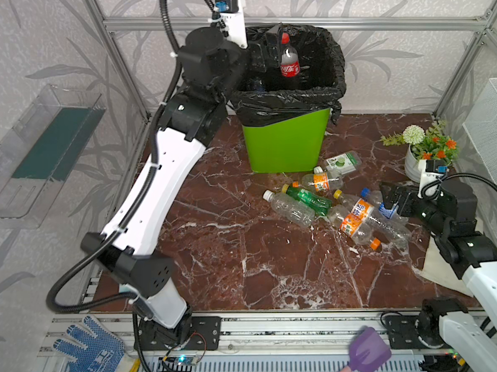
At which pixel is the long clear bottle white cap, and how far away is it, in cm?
(285, 204), 92.1 cm
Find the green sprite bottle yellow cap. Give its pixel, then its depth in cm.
(320, 204), 91.6 cm
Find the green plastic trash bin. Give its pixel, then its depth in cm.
(293, 143), 94.5 cm
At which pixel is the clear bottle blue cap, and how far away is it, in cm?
(376, 214), 91.5 cm
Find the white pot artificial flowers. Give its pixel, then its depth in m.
(432, 144), 0.958 m
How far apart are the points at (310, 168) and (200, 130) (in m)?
0.635
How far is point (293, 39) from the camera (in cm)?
94.4
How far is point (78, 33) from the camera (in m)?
0.885
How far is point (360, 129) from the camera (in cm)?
119.8
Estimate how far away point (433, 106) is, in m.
1.269
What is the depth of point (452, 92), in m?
1.172
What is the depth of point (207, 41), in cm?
45.1
